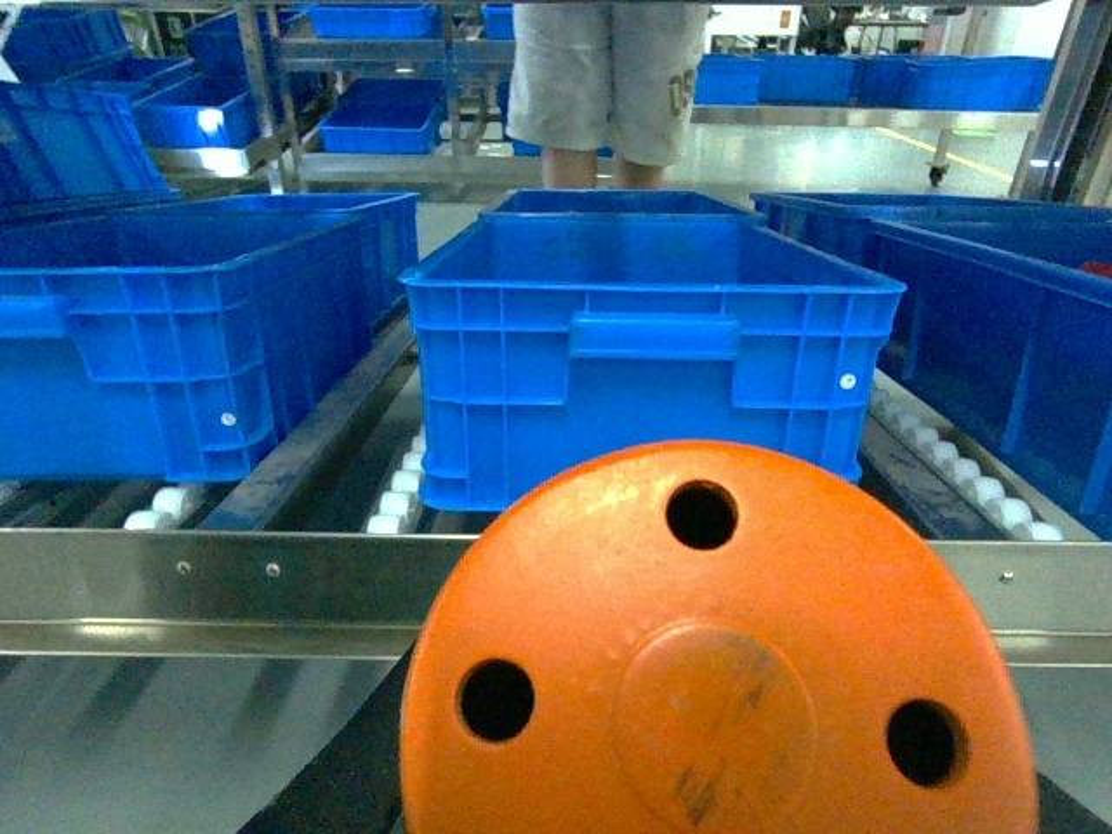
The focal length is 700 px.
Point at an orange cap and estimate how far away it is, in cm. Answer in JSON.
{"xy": [716, 661], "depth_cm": 6.9}
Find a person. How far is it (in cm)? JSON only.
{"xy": [608, 79], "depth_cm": 146.4}
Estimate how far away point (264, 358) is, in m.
0.542
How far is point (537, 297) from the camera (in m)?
0.430
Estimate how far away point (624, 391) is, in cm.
45.8
